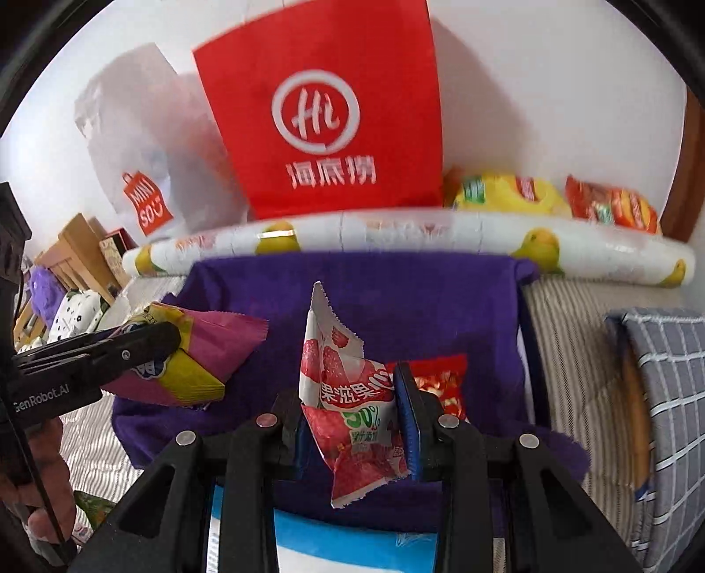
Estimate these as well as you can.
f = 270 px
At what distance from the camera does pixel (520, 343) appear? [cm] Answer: 17.8
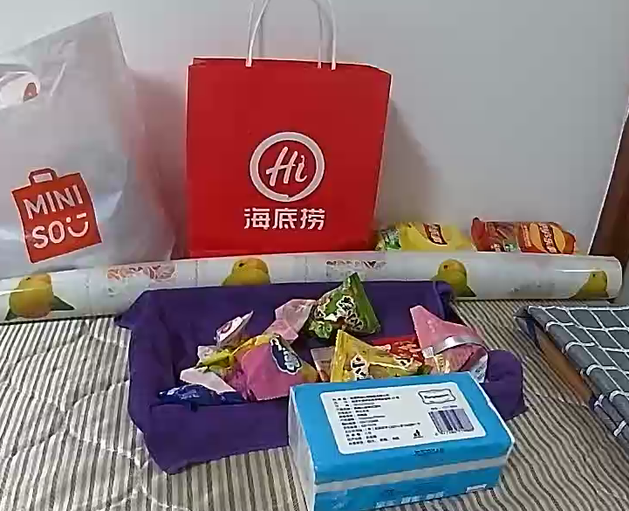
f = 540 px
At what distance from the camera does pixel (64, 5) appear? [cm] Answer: 57.0
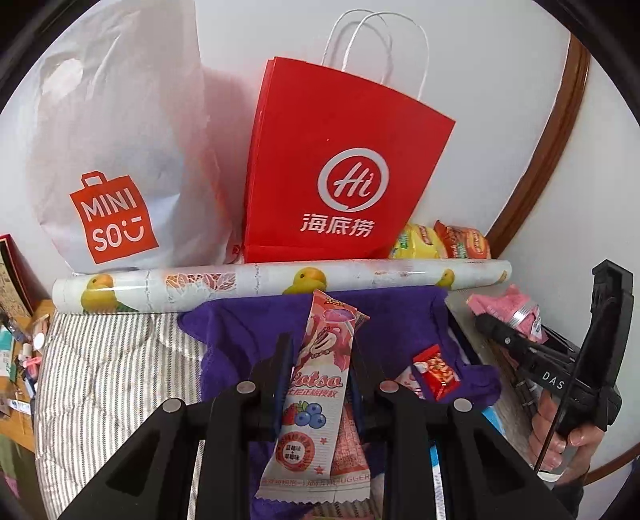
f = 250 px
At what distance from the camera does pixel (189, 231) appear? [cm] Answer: 23.1
